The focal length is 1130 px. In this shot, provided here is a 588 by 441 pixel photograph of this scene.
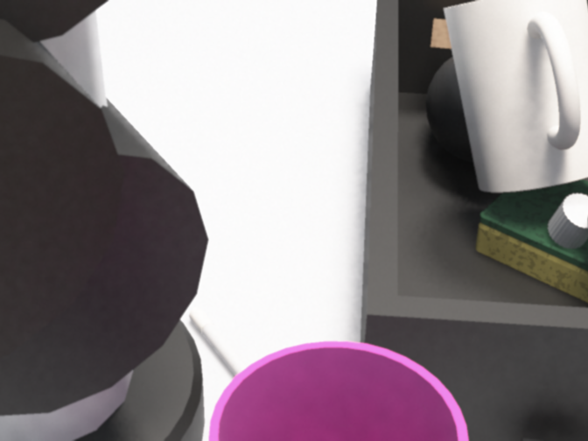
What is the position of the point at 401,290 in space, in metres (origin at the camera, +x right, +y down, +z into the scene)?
(0.054, 0.035, 0.572)

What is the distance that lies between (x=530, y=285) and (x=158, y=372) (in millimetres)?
206

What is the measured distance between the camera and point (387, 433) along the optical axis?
412 mm

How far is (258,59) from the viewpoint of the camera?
0.76m

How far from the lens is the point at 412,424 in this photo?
0.40 metres

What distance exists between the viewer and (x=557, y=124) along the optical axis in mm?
542

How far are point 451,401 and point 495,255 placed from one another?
0.22 meters

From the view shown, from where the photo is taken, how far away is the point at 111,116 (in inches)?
15.24

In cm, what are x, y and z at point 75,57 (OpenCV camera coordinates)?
(-7.0, -5.2, 36.2)

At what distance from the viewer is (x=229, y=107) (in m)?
0.71

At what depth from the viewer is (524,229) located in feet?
1.88

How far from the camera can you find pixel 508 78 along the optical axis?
0.54 metres

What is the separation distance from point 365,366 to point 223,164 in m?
0.28

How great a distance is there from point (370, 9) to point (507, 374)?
41.2cm

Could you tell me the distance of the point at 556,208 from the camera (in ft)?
1.92

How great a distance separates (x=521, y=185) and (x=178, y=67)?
282 mm

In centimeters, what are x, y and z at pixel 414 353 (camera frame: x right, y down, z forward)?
(4.9, 5.5, 46.3)
